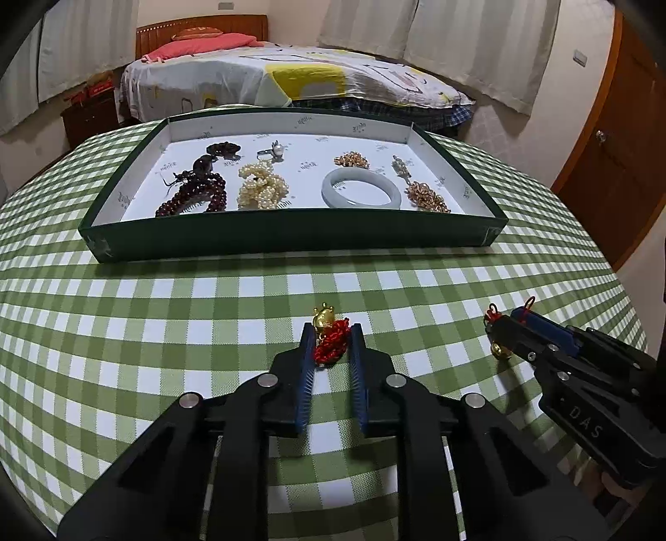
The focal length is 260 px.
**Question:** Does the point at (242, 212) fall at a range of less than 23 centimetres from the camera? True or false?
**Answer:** true

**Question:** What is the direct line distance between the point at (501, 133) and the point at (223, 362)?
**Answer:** 181.0 centimetres

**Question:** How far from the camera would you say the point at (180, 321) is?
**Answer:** 12.2 centimetres

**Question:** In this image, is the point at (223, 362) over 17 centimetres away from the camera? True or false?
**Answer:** false

